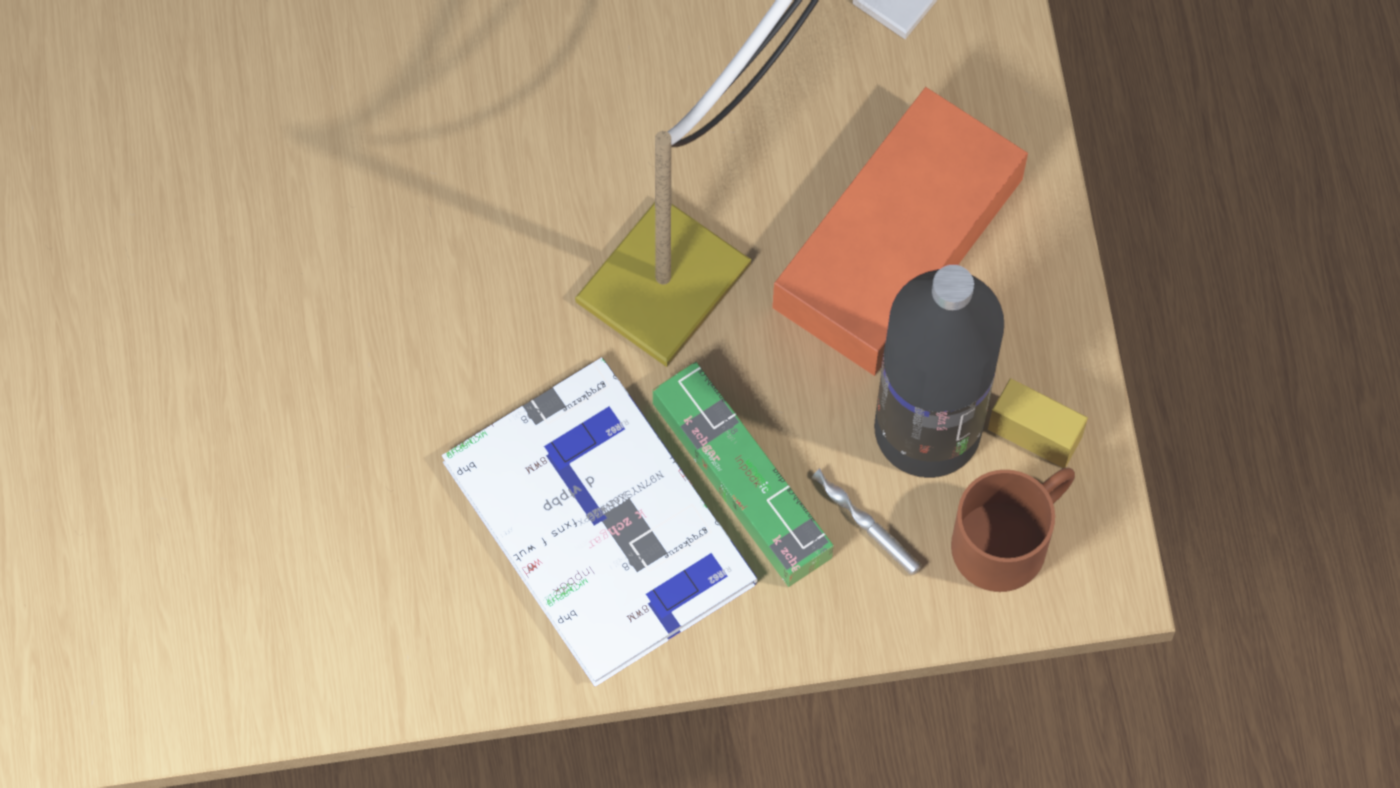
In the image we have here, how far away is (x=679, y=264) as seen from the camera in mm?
3324

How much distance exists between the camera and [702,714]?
399.6 cm

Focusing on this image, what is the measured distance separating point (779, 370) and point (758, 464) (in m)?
0.102

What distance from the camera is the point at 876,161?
3.313m

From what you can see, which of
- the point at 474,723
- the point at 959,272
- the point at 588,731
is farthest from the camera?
the point at 588,731

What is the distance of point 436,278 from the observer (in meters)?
3.334

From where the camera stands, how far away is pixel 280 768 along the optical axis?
321.2 centimetres

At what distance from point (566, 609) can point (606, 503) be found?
94mm

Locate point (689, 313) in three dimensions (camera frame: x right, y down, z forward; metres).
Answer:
(-0.009, -0.066, 3.309)

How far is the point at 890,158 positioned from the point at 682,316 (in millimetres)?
214

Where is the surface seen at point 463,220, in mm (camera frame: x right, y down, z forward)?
(-196, -144, 3352)

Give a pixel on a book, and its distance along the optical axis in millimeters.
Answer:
(599, 521), 3243 millimeters

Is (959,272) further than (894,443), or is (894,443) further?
(894,443)

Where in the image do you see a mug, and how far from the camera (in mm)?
(1006,527), 3258 mm

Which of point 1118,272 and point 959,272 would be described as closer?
point 959,272

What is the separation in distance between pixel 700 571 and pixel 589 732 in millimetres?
791

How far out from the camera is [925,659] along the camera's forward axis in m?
3.223

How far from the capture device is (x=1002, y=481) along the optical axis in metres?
3.215

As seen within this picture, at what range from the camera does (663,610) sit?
3.218 m
